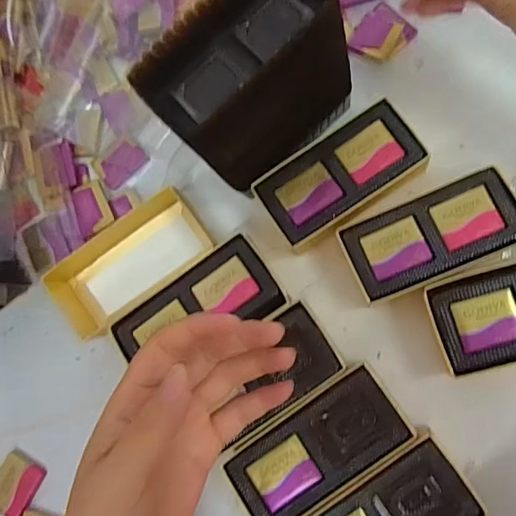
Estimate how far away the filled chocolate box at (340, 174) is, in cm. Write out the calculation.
Endpoints: (272, 220), (408, 126)
True span ≈ 12.0 cm
Span in the image = √((408 - 272)² + (220 - 126)²) = 165 px
Focal length ≈ 450 px
Depth = focal length · true span / span in the image = 450 · 12.0 / 165 = 32.7 cm
